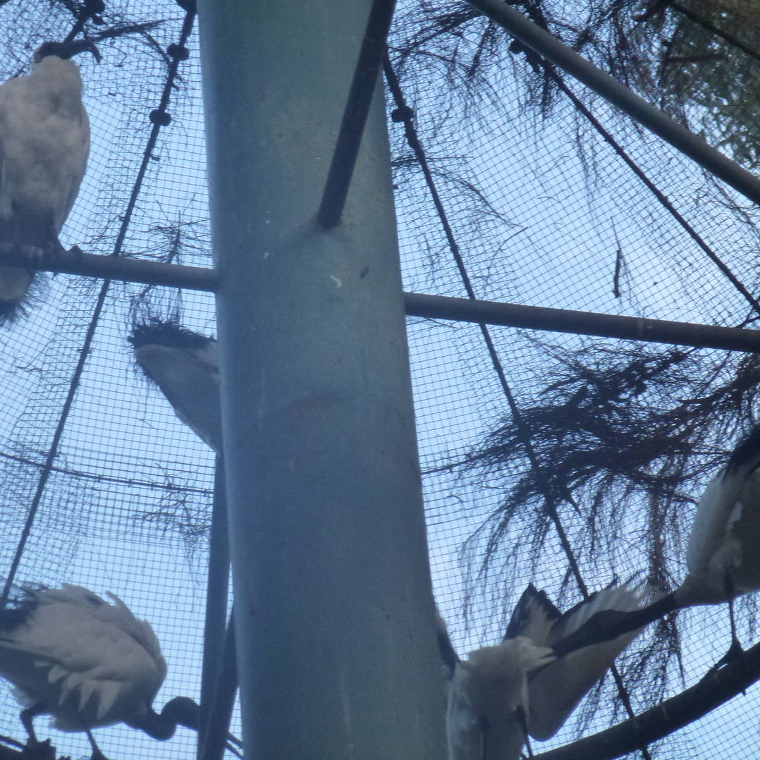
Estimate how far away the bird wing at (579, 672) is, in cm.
1105.0
